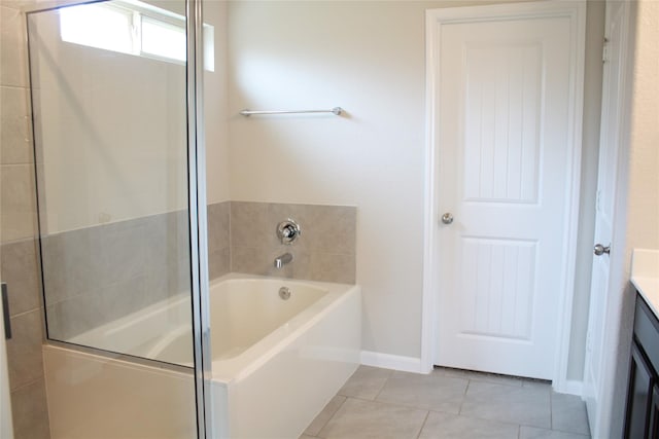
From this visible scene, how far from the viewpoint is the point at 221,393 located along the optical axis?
202 cm

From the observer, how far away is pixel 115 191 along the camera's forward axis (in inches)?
89.5

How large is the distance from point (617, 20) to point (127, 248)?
7.20 ft

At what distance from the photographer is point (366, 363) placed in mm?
3312

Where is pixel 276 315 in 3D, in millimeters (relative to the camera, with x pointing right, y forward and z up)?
(-317, 3318, -572)

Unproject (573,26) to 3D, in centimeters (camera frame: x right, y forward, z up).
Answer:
(120, 274, 95)

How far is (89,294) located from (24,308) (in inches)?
9.5

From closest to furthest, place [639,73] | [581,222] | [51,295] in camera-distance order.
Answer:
[639,73], [51,295], [581,222]

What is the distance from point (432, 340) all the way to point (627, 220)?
151cm

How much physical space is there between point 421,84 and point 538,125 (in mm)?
646

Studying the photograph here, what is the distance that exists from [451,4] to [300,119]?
104cm

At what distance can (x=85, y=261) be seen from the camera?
224cm

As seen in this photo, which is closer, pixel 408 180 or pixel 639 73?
pixel 639 73

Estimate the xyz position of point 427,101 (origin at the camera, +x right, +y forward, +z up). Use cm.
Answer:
(53, 302, 64)

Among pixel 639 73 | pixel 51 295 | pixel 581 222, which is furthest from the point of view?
pixel 581 222

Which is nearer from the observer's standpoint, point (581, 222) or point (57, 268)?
point (57, 268)

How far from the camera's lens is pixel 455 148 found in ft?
10.00

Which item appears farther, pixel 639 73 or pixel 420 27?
pixel 420 27

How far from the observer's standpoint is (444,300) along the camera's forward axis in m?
3.18

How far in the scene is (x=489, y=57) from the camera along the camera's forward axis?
2.94 m

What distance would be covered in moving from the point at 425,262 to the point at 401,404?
78cm

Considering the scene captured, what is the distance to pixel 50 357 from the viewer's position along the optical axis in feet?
7.14

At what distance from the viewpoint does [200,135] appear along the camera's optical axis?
1.98 meters
